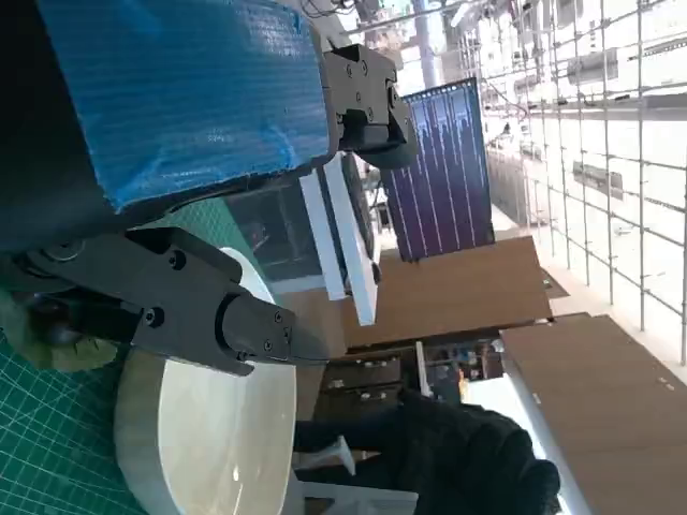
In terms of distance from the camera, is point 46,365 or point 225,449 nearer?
point 46,365

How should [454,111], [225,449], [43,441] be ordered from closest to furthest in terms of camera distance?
1. [43,441]
2. [225,449]
3. [454,111]

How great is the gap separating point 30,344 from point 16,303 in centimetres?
2.5

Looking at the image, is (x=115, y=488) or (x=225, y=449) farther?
(x=225, y=449)

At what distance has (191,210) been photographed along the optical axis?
17.25 inches

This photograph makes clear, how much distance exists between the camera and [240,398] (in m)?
0.450

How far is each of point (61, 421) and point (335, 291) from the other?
4.308 feet

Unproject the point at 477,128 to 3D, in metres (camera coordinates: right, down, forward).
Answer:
(0.500, -0.489, 1.553)

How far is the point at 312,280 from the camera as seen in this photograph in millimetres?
1896

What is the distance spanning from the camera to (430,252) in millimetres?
1705

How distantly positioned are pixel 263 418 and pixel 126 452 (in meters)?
0.203

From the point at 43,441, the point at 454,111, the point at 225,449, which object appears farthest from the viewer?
the point at 454,111

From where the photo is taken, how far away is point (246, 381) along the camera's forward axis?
1.516 feet

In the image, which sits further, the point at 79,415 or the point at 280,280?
the point at 280,280

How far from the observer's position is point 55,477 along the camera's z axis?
0.226m

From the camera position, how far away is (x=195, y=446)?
0.358 metres

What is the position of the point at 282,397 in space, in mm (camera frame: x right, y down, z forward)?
(-66, 153, 468)

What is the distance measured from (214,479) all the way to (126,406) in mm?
149

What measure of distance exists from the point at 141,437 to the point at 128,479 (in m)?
0.030

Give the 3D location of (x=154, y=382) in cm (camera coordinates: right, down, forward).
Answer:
(-12.1, 7.9, 26.9)

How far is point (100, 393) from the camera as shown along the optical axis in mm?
271

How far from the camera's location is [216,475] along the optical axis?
381 mm

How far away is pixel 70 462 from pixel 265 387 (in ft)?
0.789
